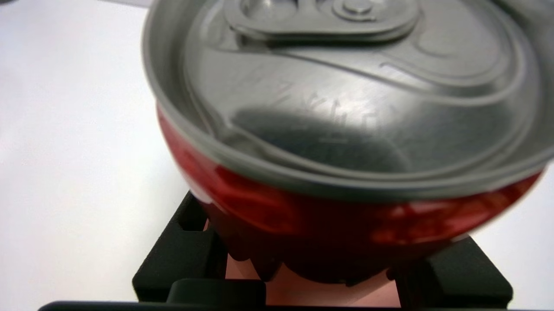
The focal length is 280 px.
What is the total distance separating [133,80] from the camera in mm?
295

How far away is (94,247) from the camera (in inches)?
8.16

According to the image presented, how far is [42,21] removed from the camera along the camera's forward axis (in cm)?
33.7

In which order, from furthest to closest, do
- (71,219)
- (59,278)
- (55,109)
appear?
(55,109)
(71,219)
(59,278)

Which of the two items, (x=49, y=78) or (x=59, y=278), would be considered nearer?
(x=59, y=278)

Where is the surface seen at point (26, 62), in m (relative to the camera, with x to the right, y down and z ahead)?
(-0.273, -0.102, 0.300)

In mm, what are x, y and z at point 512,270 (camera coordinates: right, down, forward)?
(180, 87, 215)

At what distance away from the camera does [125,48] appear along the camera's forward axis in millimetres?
321

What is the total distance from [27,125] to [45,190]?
7.9 cm

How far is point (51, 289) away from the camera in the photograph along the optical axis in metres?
0.19

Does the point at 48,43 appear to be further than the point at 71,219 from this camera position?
Yes

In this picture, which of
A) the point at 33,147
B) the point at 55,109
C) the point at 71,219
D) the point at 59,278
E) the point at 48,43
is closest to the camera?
the point at 59,278

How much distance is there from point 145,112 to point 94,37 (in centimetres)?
14.1

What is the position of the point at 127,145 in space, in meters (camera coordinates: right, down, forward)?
(-0.138, -0.011, 0.254)

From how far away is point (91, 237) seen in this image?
0.21 meters

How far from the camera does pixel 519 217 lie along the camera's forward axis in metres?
0.24

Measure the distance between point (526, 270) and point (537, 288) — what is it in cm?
1.2

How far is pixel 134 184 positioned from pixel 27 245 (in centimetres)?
8.3

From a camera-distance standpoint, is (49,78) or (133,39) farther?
(133,39)

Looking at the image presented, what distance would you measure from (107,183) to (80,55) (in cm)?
17.5

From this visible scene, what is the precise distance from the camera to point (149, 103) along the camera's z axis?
0.921ft

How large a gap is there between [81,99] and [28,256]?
151mm

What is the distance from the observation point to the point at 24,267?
0.20 meters
